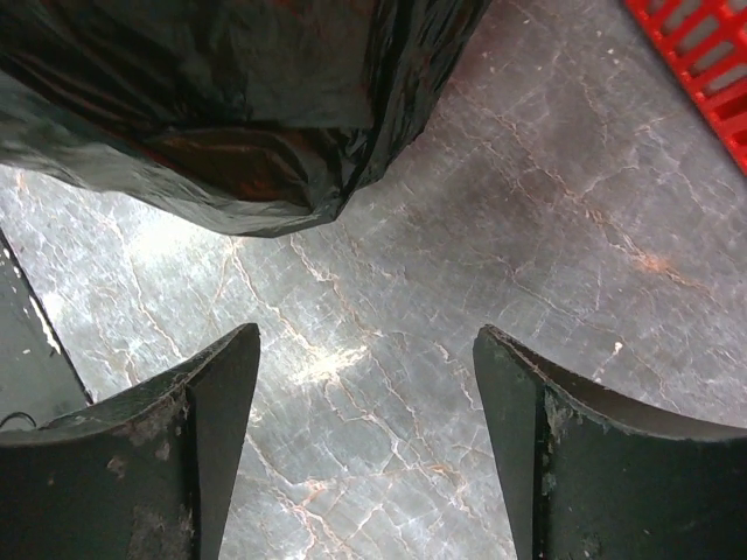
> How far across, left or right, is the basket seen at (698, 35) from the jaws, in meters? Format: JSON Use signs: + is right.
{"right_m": 0.176}
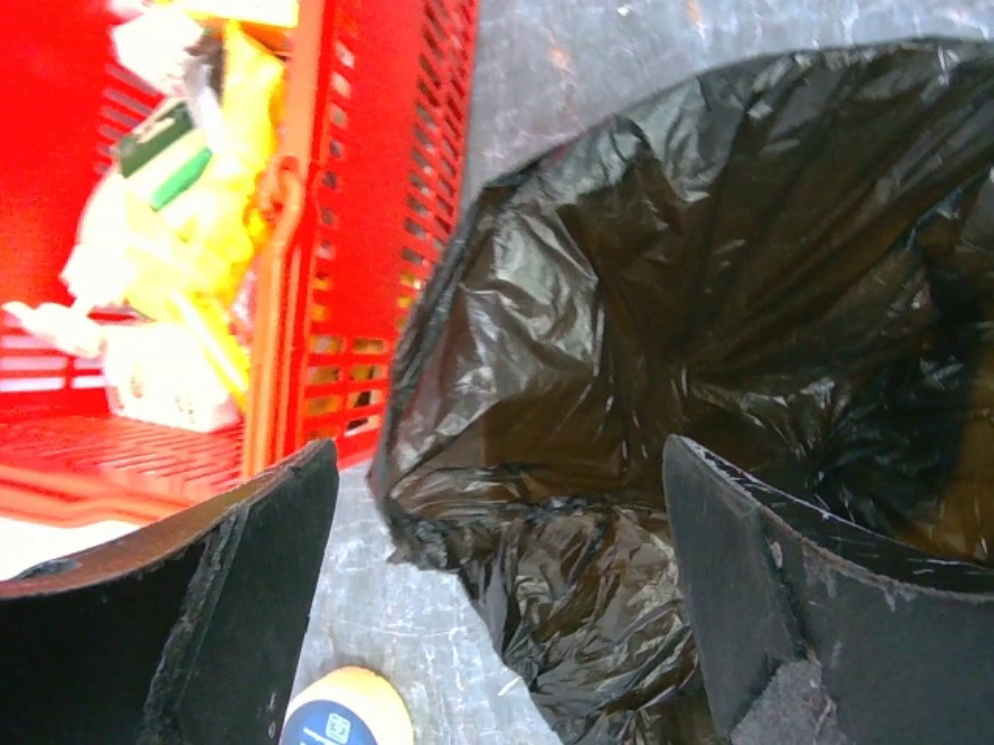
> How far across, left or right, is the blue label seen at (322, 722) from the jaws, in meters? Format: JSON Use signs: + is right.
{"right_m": -0.139}
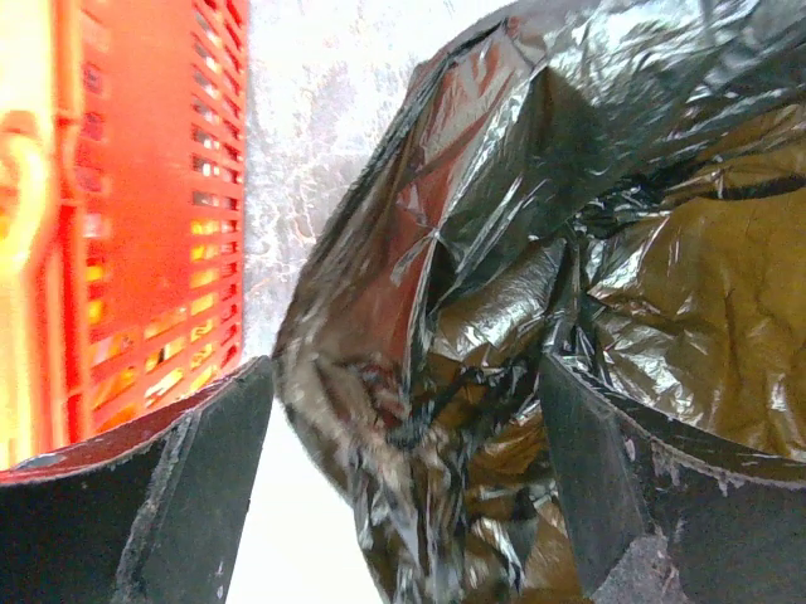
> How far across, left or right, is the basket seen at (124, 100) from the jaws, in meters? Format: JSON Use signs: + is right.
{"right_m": -0.105}
